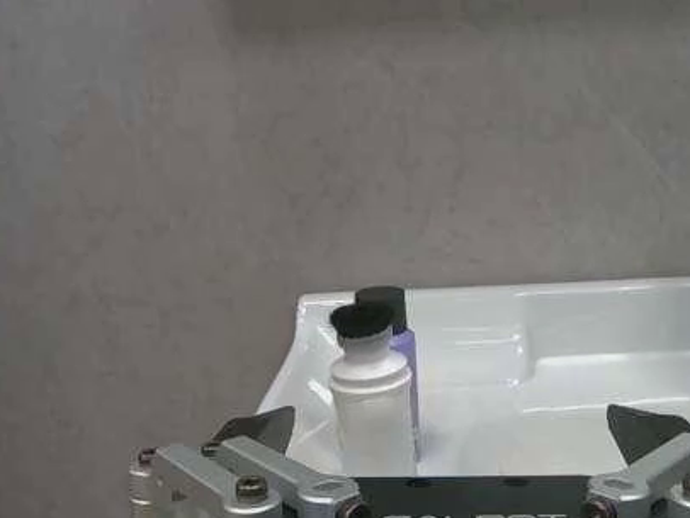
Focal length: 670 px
Q1. distance the point at <641, 77> and the white bottle @ <376, 399>
(in cm) Digits only.
A1. 44.5

Q2. What distance separates the point at <180, 185> from the camera? (in cm) Digits only.
A2. 65.0

Q3. Do you think the black cap @ <383, 323> or the point at <63, 238> is closer to the camera?
A3. black cap @ <383, 323>

Q4. How much farther from the camera is the point at <684, 208> than the white bottle @ <376, 399>? (in cm) Digits only.
A4. 30.1

Q5. Along the viewing direction, how far away is the point at <607, 50>? (in cm) Digits only.
A5. 58.4

Q6. Between the point at <63, 238> and the black cap @ <383, 323>, what's the distance? (in cm) Digits only.
A6. 46.3

Q7. How far back from the lens is the point at <456, 277>? (in cm) Digits only.
A7. 64.3

Q8. Taking 24 centimeters as the threshold, is the point at <641, 77> beyond it from the camera? (Y/N)
A8. Y

